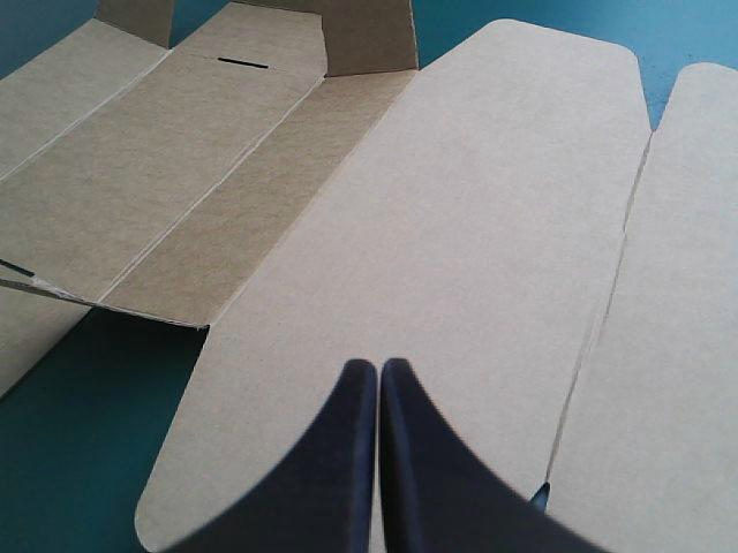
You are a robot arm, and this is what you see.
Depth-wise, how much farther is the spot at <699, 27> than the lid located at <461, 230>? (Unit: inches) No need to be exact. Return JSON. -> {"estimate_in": 6}
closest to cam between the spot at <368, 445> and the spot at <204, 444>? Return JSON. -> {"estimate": "spot at <368, 445>"}
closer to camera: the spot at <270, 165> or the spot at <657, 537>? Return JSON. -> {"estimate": "spot at <657, 537>"}
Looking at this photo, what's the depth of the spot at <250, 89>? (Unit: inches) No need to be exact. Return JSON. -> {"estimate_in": 20}
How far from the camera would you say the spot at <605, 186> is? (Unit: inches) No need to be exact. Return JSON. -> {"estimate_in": 15}
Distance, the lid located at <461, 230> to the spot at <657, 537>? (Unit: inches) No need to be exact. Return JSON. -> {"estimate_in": 8}
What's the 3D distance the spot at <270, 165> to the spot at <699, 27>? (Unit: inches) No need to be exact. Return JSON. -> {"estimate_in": 16}
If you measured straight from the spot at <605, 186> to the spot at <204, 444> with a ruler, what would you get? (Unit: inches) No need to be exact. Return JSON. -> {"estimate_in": 11}
